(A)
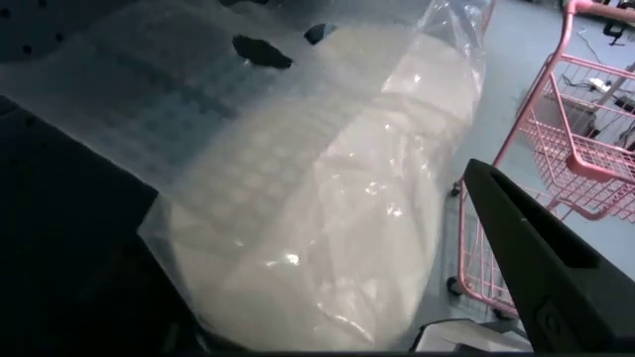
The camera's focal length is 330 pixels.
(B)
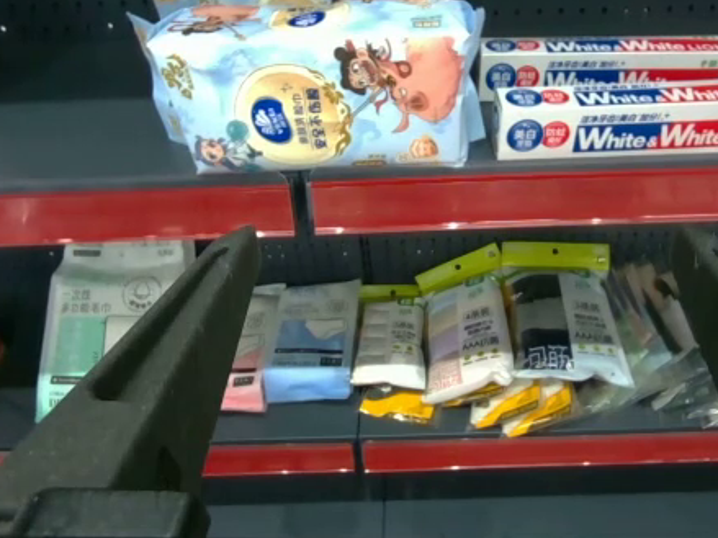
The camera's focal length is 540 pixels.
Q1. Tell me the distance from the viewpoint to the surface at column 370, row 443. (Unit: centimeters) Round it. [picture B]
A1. About 72 centimetres

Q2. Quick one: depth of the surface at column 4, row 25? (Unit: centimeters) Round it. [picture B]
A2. About 66 centimetres

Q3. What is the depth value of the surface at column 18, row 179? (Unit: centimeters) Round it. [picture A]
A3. About 26 centimetres

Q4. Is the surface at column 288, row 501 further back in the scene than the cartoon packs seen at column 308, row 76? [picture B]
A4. Yes

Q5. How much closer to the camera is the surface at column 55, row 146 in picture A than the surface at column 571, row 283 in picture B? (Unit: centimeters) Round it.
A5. 44 centimetres

